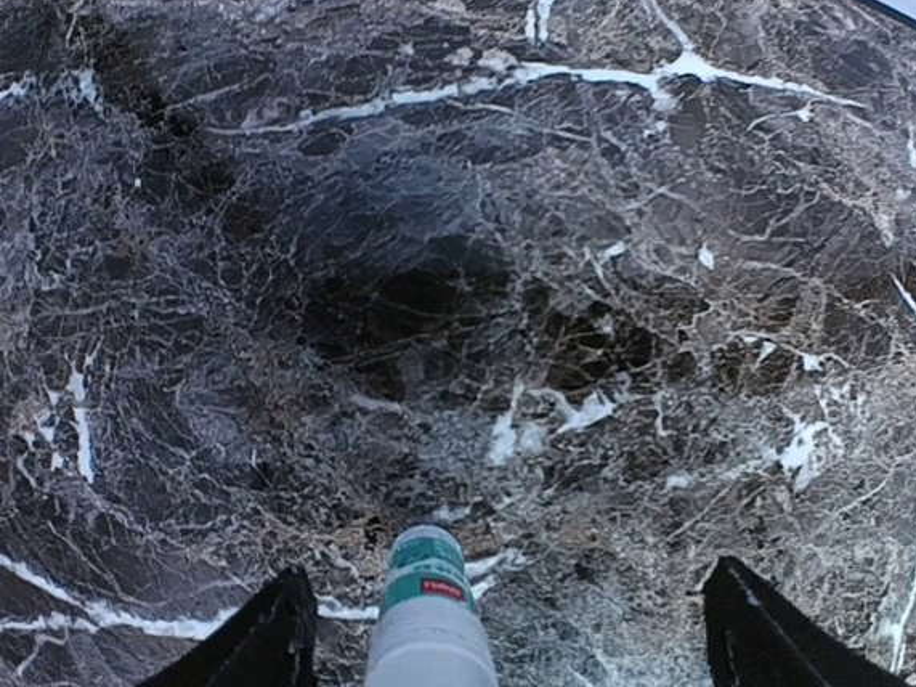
(1) Which way to the glue tube @ (429,642) from the tool tip, left or right?
Solution: To line up with the glue tube @ (429,642), the gripper must shift left.
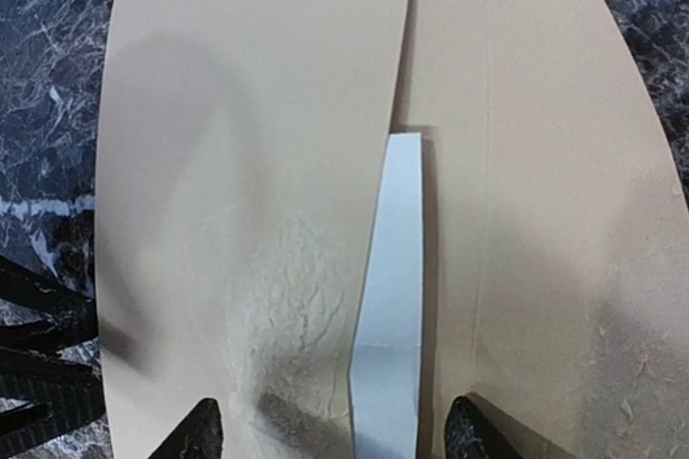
(2) Which way to the envelope @ (267,60) from the tool tip, left or right?
Solution: To line up with the envelope @ (267,60), the gripper must shift left.
